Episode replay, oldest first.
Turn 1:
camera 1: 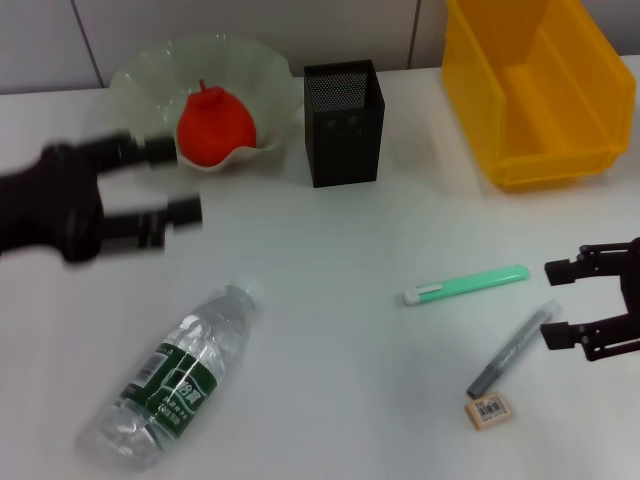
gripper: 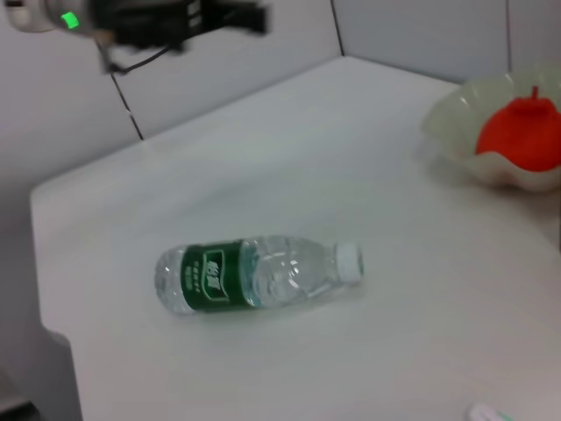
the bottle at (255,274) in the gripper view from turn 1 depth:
0.430 meters
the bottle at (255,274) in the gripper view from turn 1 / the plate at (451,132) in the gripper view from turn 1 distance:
0.279 meters
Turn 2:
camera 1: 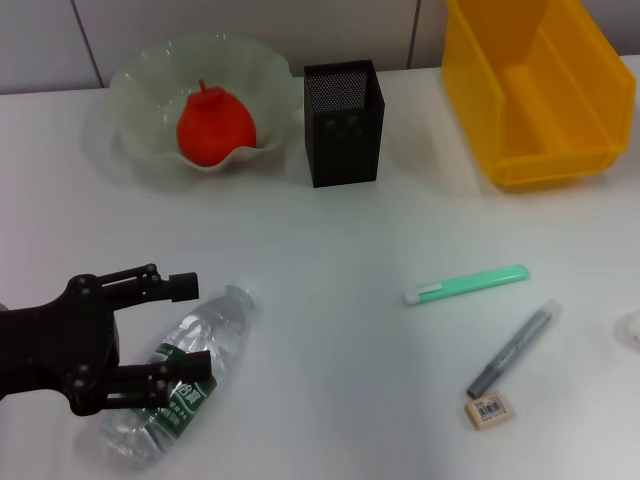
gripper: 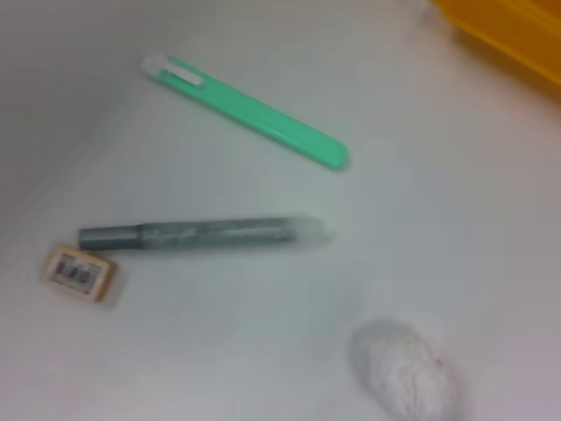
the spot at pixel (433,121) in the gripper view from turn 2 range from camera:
0.315 meters
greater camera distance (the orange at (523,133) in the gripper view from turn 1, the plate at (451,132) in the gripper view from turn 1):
the plate
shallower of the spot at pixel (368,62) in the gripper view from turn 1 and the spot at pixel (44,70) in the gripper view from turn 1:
the spot at pixel (44,70) in the gripper view from turn 1
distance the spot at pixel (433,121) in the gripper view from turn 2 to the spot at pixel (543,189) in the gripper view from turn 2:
0.073 meters
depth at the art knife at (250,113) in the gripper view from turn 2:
0.306 meters
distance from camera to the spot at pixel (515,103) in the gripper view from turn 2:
0.318 meters
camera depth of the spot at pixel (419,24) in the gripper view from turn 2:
0.328 meters
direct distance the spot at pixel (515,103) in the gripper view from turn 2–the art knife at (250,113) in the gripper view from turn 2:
0.158 meters
